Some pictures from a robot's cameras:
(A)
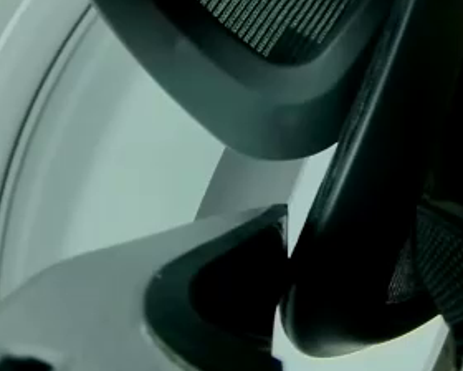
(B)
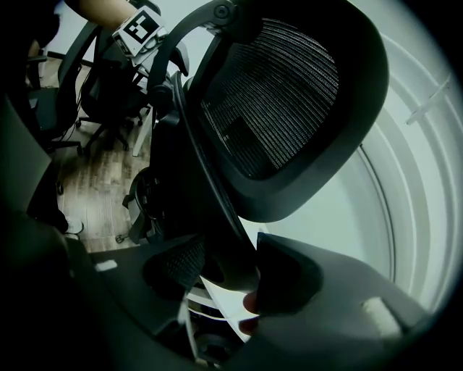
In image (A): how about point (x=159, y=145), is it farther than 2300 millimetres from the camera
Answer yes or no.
no
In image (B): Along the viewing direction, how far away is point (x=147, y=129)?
From the lens, point (x=147, y=129) is about 734 millimetres away.
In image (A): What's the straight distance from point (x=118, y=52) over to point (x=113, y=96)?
As the crow flies, point (x=118, y=52) to point (x=113, y=96) is 173 millimetres.
